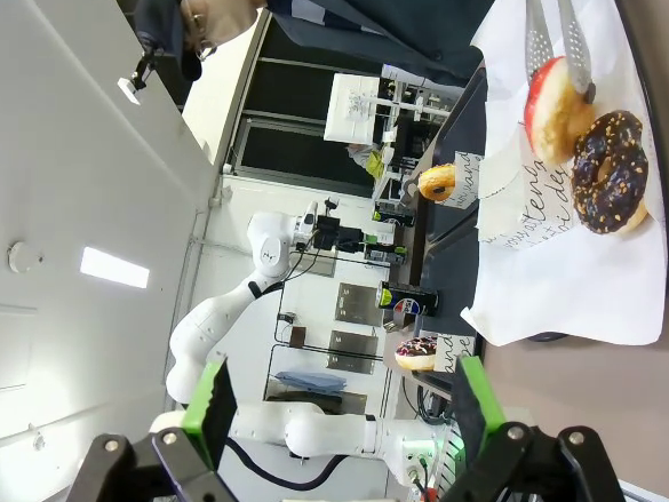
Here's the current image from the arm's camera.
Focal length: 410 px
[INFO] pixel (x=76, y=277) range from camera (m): 2.5
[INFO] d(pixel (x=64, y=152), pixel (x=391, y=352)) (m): 2.3
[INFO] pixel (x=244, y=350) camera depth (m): 4.5
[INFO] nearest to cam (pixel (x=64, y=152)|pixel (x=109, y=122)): pixel (x=64, y=152)
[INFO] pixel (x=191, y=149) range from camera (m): 3.8
